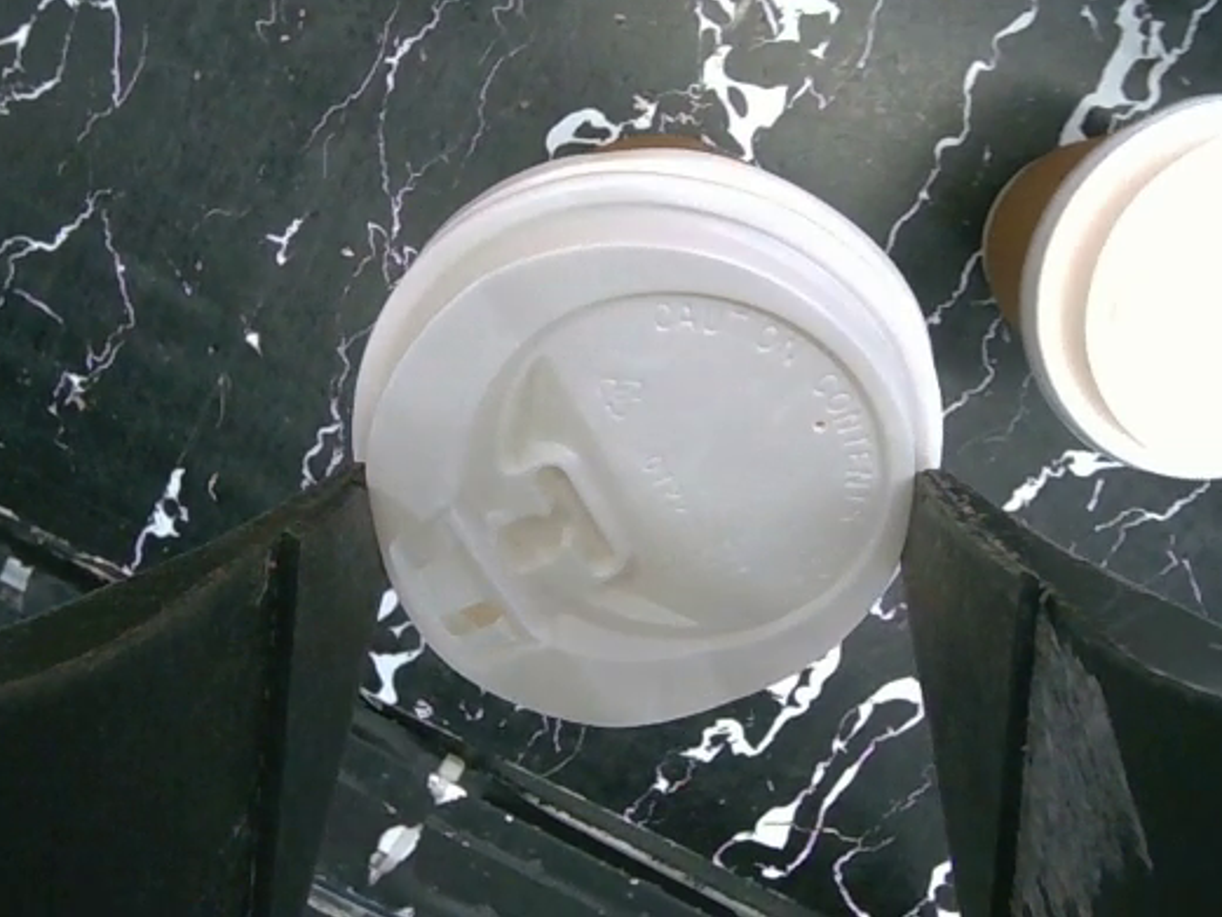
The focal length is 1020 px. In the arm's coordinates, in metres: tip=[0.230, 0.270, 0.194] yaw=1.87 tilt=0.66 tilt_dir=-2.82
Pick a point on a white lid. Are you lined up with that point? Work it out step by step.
White lid: at (648, 399)
Spot straight below the gripper: (642, 489)
Offset right in the image: about 0.001 m
Offset up in the image: about 0.017 m
Image right, in the arm's axes = (cos(yaw), sin(yaw)) = (cos(1.87), sin(1.87)) = (-0.295, 0.956)
Image up, in the arm's axes = (-sin(yaw), cos(yaw)) = (-0.956, -0.295)
Move = offset right * image right + offset up * image up = 0.001 * (-0.295, 0.956) + 0.017 * (-0.956, -0.295) = (-0.017, -0.004) m
Target = tip + move = (0.230, 0.270) + (-0.017, -0.004) = (0.213, 0.266) m
Distance to move = sqrt((-0.017)^2 + (-0.004)^2) = 0.017 m
Lined up (within 0.02 m)? 0.017 < 0.02, so yes
